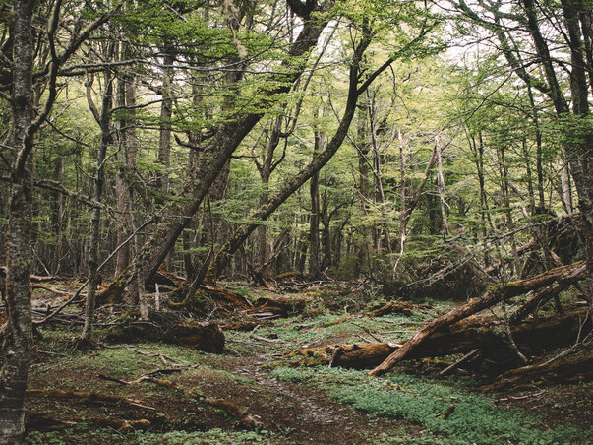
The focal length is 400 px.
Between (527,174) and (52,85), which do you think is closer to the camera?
(52,85)

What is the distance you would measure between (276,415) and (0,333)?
4.17 m

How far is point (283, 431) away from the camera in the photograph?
4.56 m

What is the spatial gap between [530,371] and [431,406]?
5.80ft

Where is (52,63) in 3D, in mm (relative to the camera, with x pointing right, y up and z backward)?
(-1828, 1189, -2963)

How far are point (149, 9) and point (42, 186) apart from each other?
2.28 metres

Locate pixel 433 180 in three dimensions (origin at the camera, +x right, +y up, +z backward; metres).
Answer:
(7.89, 2.40, -23.07)

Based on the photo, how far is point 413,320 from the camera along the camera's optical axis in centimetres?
1060

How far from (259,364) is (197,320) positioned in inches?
89.6

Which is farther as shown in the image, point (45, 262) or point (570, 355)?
point (45, 262)

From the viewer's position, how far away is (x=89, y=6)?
471 centimetres

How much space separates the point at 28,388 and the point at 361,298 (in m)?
11.2

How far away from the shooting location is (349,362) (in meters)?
7.42

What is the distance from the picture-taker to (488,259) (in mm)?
11982

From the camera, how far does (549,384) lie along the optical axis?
5.53 metres

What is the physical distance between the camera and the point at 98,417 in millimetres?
3846

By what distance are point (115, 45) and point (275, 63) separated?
3036mm

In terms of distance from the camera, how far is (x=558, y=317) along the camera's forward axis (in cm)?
666

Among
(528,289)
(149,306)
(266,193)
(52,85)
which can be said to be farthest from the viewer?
(266,193)

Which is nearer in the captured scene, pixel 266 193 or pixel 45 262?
pixel 266 193

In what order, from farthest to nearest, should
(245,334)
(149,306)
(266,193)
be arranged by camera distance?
1. (266,193)
2. (245,334)
3. (149,306)

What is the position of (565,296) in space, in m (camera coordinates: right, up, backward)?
(6.31, -1.74, -9.36)

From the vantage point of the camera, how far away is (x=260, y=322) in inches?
453
